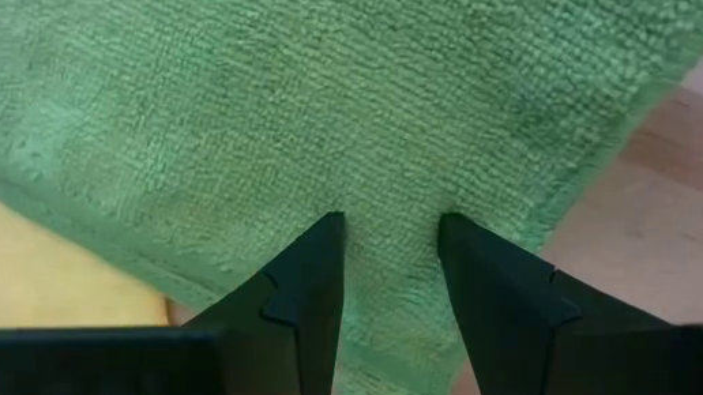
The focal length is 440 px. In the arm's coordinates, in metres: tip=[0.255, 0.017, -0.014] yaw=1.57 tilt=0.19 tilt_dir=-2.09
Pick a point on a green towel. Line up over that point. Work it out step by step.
Green towel: pixel (218, 75)
Spot straight below the gripper: (405, 231)
Error right in the image ≈ -0.048 m
Error up in the image ≈ 0.036 m
Image right, in the arm's axes = (cos(yaw), sin(yaw)) = (cos(1.57), sin(1.57)) = (0.001, 1.000)
Image up, in the arm's axes = (-sin(yaw), cos(yaw)) = (-1.000, 0.001)
Move = error right × image right + error up × image up = -0.048 × (0.001, 1.000) + 0.036 × (-1.000, 0.001) = (-0.036, -0.048) m
Goal = tip + move = (0.255, 0.017) + (-0.036, -0.048) = (0.219, -0.031) m
Length of the move = √((-0.036)² + (-0.048)²) = 0.060 m
Lined up before moving (within 0.02 m)? 0.060 ≥ 0.02, so no
